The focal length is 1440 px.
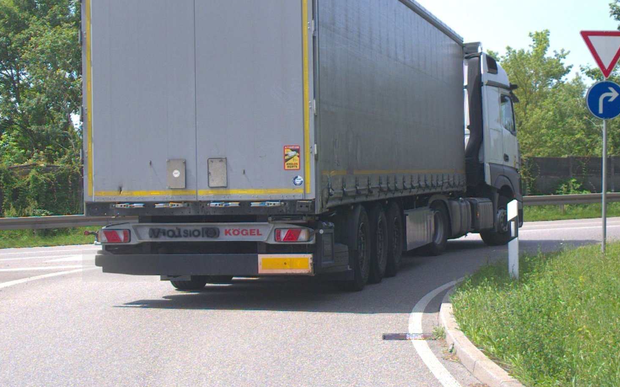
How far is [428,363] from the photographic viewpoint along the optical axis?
11060 mm

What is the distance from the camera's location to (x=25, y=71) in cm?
5072

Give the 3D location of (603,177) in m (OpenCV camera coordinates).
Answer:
(9.97, -0.54, 49.42)

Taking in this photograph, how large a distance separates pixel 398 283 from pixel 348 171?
4424 mm

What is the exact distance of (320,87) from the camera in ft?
47.7

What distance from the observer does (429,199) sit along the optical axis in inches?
939

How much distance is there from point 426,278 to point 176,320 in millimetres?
6345

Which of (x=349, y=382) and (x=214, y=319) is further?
(x=214, y=319)

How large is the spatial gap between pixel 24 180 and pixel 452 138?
54.0ft

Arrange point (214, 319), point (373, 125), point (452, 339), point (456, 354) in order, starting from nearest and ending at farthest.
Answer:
point (456, 354) → point (452, 339) → point (214, 319) → point (373, 125)

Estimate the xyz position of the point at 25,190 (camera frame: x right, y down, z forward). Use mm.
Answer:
(-7405, -86, 37378)

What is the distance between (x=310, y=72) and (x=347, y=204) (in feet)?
5.23

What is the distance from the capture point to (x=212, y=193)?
14.8 m

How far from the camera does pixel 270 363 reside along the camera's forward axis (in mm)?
11094

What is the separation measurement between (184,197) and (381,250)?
388 cm

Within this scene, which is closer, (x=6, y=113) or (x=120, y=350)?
(x=120, y=350)

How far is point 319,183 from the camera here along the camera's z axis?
1445cm

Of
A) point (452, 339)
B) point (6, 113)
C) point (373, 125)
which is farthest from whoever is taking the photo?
point (6, 113)

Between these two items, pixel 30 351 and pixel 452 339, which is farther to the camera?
pixel 452 339

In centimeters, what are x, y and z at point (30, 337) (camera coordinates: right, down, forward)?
(-246, 126, 1265)

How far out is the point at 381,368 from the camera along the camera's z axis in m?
10.9

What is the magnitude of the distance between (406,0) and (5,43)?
31885 millimetres

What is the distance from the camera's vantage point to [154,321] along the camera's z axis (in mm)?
14138
